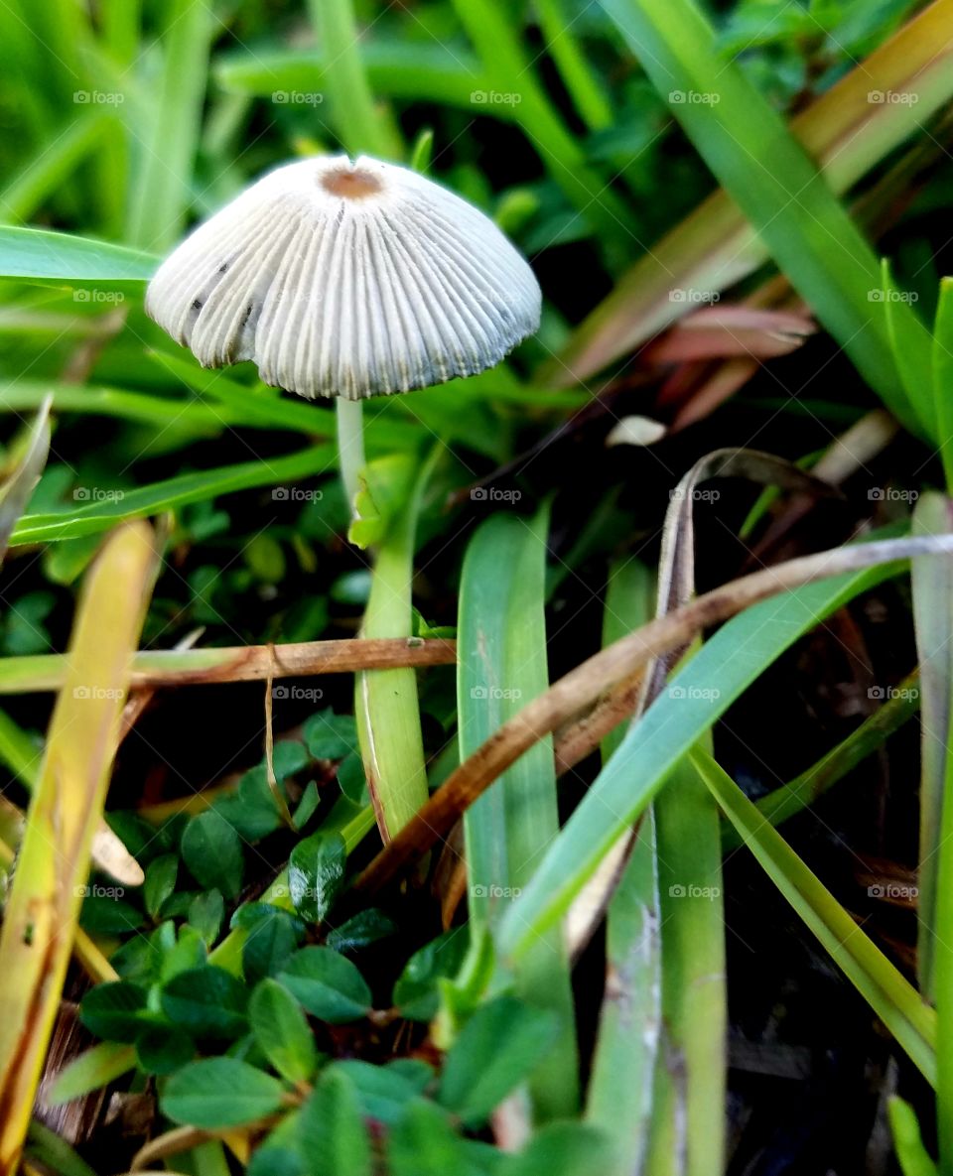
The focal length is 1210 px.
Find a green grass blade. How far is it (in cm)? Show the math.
Pixel: (527, 783)
Opposite edges: (494, 515), (546, 1117)
Size in the image = √((546 - 494)² + (1117 - 515)²) = 604 px
Physical size ≈ 4.0 cm
Depth = focal length · physical size / size in the image = 1210 · 4.0 / 604 = 8.0 cm
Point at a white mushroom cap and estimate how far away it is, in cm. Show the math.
Pixel: (347, 282)
Opposite edges: (153, 279), (538, 286)
Size in the image = √((538 - 153)² + (286 - 279)²) = 385 px
Physical size ≈ 2.5 cm
Depth = focal length · physical size / size in the image = 1210 · 2.5 / 385 = 7.9 cm
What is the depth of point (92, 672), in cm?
6.8
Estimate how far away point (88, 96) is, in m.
0.123
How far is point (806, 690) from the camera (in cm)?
9.2
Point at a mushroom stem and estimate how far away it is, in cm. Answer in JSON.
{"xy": [349, 446], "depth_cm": 9.5}
